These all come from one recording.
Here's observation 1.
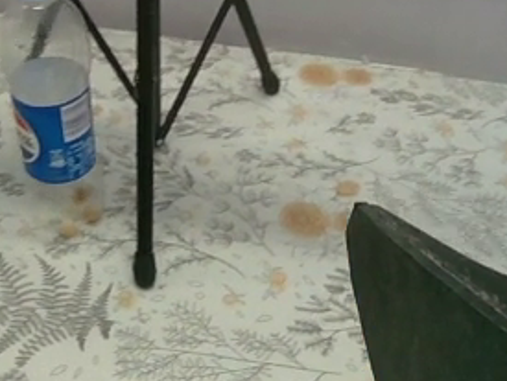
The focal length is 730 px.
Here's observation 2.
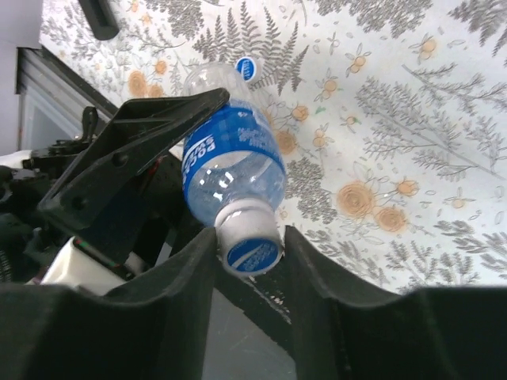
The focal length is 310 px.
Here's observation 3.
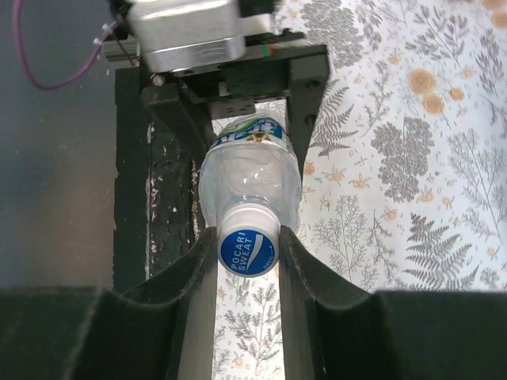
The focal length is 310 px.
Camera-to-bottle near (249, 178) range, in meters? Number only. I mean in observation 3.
0.170
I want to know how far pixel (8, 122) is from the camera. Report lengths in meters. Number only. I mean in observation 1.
0.671
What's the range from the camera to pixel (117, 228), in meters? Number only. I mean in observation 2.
0.198
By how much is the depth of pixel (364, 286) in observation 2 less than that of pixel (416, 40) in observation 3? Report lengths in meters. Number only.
0.405
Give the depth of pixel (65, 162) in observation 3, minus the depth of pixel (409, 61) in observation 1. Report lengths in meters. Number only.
-0.295
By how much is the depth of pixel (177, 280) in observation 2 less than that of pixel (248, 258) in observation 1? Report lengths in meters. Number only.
0.500
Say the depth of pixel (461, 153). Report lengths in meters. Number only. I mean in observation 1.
0.689
